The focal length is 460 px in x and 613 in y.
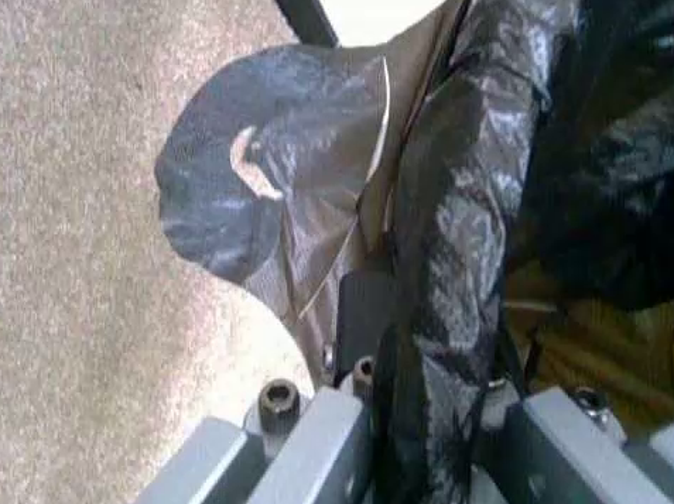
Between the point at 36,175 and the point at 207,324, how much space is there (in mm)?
197

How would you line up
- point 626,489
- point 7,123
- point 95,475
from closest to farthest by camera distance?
1. point 626,489
2. point 7,123
3. point 95,475

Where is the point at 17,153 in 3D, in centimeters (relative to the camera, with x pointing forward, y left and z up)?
(34.3, 23.1, 5.4)

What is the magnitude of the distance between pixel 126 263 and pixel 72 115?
10.2 centimetres

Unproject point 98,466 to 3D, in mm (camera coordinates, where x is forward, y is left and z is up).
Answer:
(405, 207, -140)

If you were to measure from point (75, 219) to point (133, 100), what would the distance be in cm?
9.4

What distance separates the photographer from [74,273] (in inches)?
14.99

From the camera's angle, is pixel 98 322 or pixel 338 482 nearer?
pixel 338 482

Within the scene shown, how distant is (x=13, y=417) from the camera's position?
0.348 metres

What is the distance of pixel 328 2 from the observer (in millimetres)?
537

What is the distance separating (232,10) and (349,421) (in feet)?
1.593

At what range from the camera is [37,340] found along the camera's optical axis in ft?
1.180

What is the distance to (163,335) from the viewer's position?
1.490ft

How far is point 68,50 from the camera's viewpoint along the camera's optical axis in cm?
36.8

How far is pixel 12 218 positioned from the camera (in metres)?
0.342

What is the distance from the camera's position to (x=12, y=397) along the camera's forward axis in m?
0.346

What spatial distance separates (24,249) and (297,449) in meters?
0.353

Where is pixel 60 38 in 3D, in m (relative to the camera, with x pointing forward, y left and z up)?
(0.363, 0.212, 0.123)

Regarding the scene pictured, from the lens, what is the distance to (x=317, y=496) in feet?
0.230

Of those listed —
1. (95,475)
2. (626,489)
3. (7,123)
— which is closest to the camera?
(626,489)

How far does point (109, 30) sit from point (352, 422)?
0.401 metres

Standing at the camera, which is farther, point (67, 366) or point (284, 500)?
point (67, 366)
